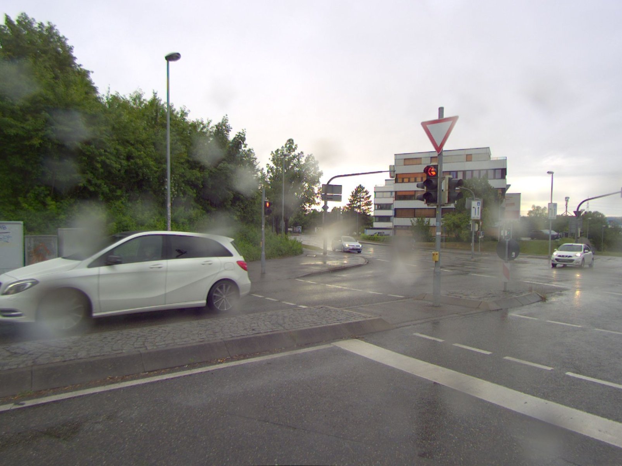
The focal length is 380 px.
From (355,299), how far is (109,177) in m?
12.8

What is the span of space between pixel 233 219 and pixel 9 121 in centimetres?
1290

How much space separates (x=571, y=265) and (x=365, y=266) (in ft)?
51.1

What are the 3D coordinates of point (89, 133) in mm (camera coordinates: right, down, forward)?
(-8408, -3649, 14201)

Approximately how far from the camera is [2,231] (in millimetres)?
9870

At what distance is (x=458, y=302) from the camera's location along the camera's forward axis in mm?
8639

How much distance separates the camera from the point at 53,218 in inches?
507

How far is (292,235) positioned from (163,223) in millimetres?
9540

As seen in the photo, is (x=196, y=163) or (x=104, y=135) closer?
(x=104, y=135)

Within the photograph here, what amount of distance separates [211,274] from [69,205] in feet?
32.1

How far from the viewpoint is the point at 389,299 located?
8.92 m

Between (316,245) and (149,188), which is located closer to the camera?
(149,188)

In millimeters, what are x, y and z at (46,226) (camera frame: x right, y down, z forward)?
(-8699, -194, 12215)

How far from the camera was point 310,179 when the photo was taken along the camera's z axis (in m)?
46.7

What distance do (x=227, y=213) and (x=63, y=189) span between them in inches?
418

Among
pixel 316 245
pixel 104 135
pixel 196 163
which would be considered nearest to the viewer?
pixel 104 135

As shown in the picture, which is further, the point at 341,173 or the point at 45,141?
the point at 341,173

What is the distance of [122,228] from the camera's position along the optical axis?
48.8ft

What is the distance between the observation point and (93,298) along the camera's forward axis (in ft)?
19.3

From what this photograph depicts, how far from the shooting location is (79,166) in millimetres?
13860

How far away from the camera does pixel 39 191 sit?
13.1m

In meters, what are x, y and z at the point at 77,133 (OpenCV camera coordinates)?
(-8.38, -3.43, 13.44)

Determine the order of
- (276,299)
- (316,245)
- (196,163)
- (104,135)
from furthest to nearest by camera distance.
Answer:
(316,245) > (196,163) > (104,135) > (276,299)
